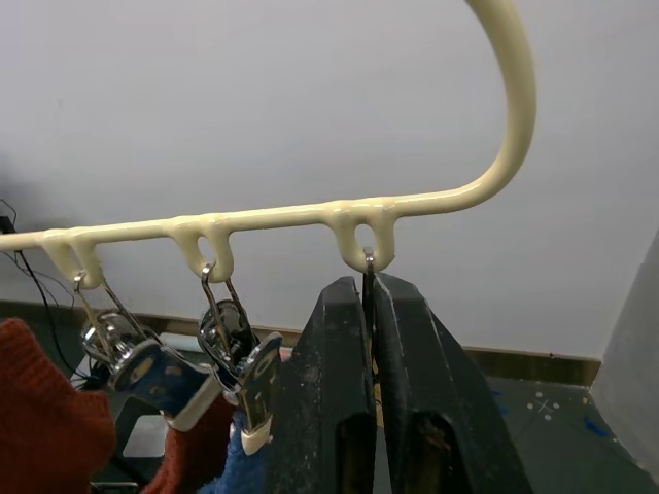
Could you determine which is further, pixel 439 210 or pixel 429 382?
pixel 439 210

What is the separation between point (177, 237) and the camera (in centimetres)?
12.1

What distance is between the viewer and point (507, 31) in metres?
0.07

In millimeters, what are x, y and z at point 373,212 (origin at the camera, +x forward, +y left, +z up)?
(102, -11, 8)

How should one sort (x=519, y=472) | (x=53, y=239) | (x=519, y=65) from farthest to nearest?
(x=53, y=239)
(x=519, y=65)
(x=519, y=472)

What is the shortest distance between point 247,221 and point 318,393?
0.06m

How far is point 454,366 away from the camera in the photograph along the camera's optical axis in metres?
0.07

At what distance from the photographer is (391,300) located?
8.4 cm

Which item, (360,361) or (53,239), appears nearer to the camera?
(360,361)

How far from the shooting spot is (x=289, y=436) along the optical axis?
59 mm

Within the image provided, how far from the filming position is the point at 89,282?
0.14 m

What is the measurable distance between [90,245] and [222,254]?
0.05m

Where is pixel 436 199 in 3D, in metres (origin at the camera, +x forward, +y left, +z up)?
(0.096, -0.025, 0.011)

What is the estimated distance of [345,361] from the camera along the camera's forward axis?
0.222ft

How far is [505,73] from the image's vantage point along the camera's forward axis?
8.0cm

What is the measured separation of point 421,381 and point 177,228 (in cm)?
8.6

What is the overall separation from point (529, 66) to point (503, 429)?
0.208ft

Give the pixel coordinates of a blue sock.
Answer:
(232, 469)
